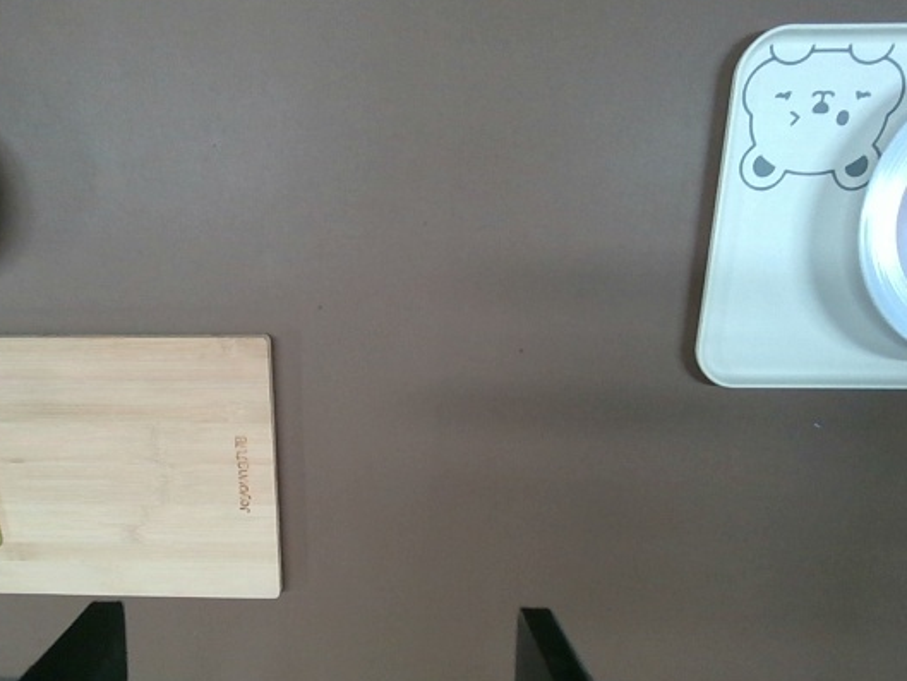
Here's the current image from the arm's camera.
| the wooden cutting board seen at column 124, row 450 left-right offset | Left: 7.6 inches |
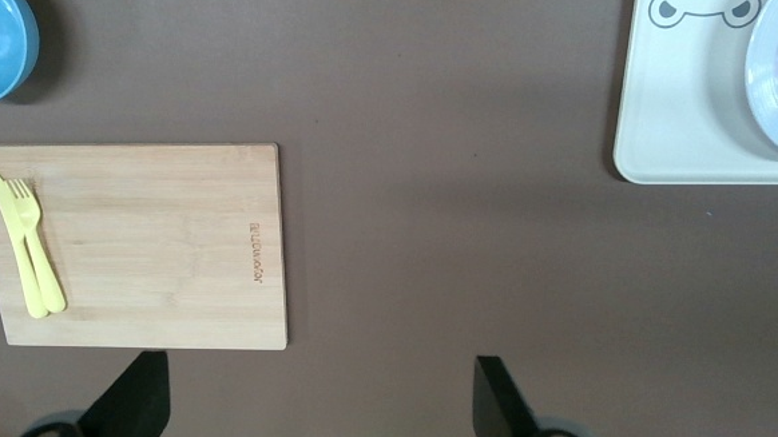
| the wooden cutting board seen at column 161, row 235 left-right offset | Left: 7.8 inches |
